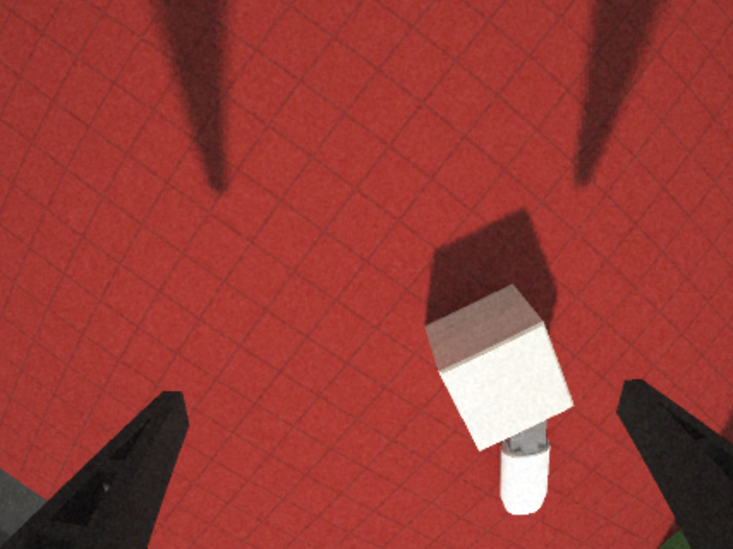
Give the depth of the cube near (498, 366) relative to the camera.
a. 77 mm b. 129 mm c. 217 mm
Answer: b. 129 mm
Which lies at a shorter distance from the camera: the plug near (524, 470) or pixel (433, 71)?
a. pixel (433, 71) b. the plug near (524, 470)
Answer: a. pixel (433, 71)
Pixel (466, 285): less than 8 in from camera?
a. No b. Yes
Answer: b. Yes
